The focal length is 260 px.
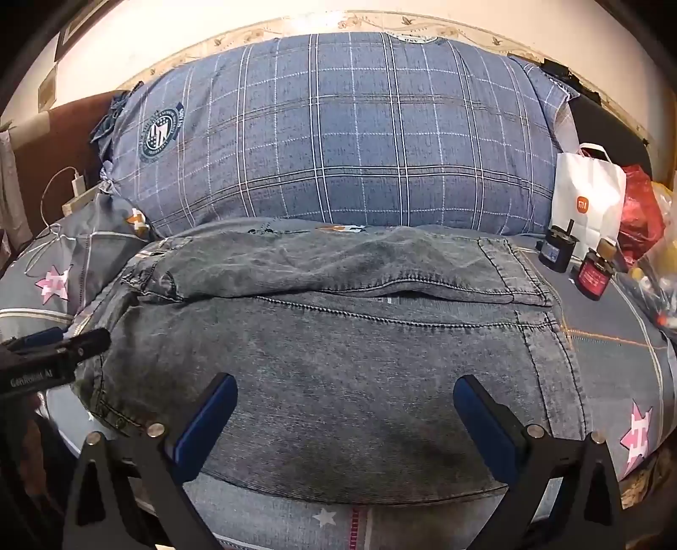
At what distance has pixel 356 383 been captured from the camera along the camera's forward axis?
0.668 feet

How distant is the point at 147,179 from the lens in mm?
477

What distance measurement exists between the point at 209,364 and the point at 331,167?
0.422m

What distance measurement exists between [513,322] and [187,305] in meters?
0.377

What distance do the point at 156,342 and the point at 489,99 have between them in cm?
71.8

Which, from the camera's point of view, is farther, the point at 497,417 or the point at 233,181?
the point at 233,181

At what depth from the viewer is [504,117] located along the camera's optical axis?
388 millimetres

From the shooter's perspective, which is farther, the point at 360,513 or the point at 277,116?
the point at 277,116

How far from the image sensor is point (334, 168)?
473 millimetres

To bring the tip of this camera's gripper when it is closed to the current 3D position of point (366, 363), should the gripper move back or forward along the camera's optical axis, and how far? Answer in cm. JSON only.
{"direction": "forward", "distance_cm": 9.0}

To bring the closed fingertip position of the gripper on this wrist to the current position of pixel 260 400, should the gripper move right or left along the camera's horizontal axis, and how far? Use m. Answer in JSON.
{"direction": "left", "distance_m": 0.068}

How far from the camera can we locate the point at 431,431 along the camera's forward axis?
0.548 ft

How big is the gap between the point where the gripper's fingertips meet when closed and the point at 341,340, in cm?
10.9

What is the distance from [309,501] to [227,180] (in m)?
0.570

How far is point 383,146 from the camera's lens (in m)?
0.447

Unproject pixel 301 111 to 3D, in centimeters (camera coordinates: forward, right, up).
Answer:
(42.9, -8.7, 37.1)

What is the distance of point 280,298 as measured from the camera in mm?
283

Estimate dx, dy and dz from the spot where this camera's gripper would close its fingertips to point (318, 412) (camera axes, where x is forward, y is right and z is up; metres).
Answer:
(0.055, -0.020, -0.053)

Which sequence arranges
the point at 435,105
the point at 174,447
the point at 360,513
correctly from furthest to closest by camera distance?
the point at 435,105 > the point at 360,513 > the point at 174,447

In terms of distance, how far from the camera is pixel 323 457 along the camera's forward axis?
155 mm

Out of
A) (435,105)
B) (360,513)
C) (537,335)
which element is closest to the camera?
(360,513)

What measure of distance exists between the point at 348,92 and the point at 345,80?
0.032 meters

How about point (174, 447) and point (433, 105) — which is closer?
point (174, 447)

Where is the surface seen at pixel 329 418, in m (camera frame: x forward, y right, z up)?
(0.180, -0.011, -0.093)

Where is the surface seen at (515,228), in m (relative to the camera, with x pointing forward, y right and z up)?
(0.486, 0.389, 0.150)

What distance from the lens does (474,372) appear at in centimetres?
20.0

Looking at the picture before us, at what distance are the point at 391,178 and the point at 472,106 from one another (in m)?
0.255
